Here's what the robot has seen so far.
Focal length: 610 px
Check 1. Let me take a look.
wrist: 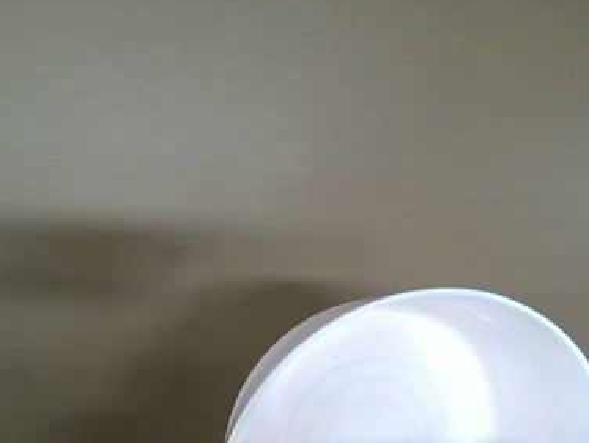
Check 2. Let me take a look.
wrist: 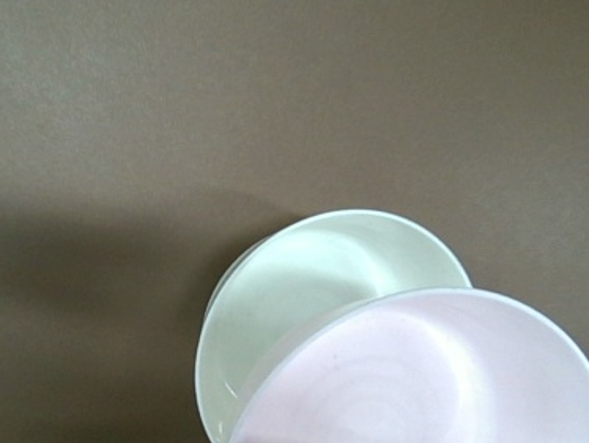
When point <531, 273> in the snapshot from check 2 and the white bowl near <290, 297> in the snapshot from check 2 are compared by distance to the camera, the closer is the white bowl near <290, 297> in the snapshot from check 2.
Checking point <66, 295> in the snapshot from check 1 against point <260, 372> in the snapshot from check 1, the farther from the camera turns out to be point <66, 295> in the snapshot from check 1.
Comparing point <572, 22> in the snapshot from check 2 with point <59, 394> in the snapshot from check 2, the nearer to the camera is point <59, 394> in the snapshot from check 2.
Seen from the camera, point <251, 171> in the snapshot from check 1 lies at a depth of 260 millimeters.
